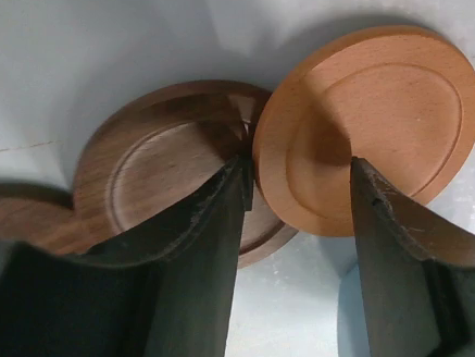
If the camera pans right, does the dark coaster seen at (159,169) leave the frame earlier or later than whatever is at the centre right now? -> earlier
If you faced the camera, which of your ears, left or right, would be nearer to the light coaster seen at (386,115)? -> left
